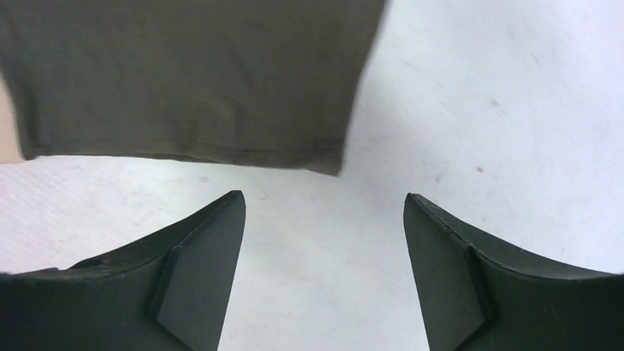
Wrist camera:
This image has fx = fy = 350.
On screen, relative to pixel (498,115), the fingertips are lower.
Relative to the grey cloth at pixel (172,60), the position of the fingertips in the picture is lower.
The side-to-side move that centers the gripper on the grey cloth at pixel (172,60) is 0.080 metres left.
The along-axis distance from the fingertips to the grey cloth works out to 0.075 metres.
